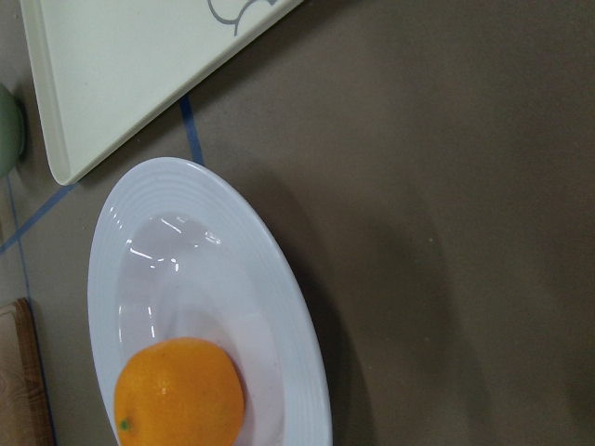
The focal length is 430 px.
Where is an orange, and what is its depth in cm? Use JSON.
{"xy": [178, 397], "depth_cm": 21.4}
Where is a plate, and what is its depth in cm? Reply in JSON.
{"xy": [187, 262], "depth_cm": 26.6}
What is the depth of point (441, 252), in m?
0.163
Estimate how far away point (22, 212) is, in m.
0.519
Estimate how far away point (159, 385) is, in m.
0.217
